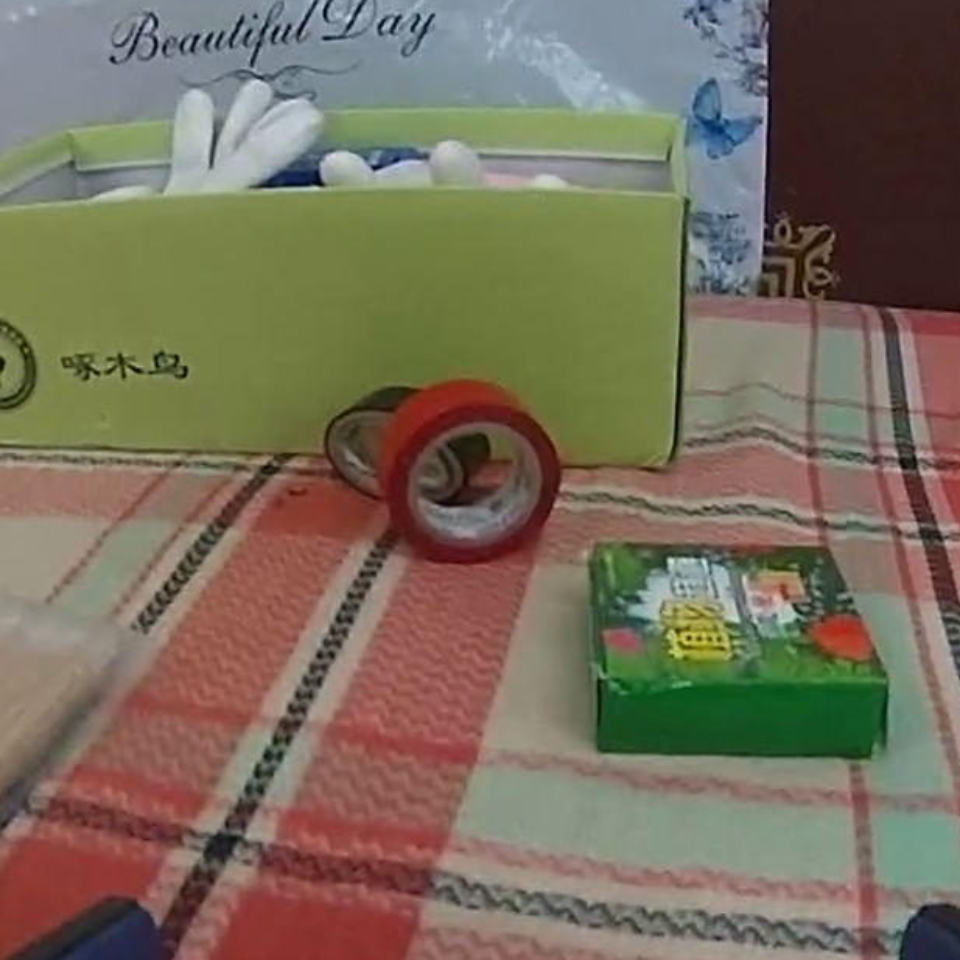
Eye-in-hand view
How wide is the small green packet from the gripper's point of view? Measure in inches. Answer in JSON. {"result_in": 2.4}
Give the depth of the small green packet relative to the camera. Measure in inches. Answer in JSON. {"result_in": 9.6}
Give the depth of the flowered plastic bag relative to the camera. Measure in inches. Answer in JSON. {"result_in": 19.4}
